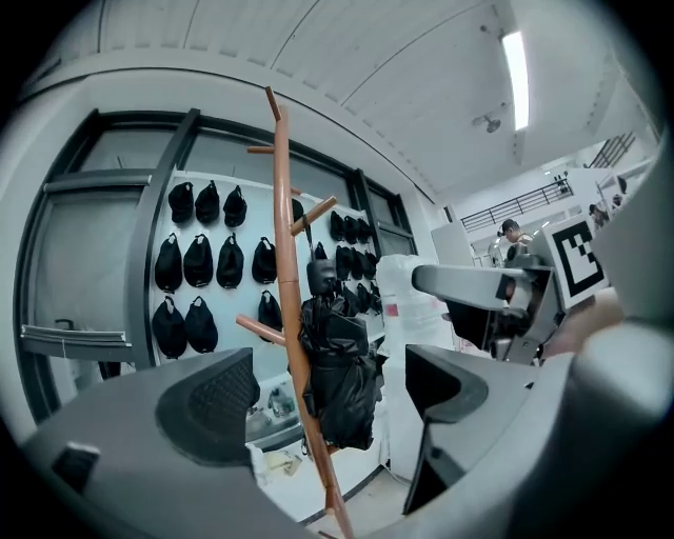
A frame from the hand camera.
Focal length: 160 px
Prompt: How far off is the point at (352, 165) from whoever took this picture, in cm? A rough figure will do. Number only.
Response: 158

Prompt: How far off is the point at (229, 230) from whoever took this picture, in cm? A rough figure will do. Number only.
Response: 76

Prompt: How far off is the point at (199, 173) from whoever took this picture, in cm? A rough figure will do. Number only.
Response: 69

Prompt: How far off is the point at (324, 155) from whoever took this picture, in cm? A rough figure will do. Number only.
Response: 138

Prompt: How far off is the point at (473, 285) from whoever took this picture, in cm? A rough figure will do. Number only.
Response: 10

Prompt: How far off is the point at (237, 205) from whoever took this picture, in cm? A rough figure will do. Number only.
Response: 75

